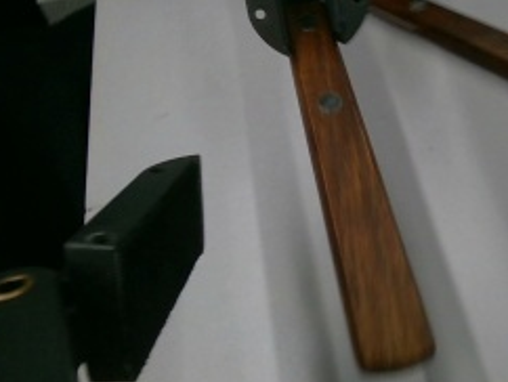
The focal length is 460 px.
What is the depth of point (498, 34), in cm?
17.5
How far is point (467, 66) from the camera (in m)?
0.182
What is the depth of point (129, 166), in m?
0.172
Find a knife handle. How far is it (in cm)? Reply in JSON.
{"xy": [389, 328], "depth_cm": 8.8}
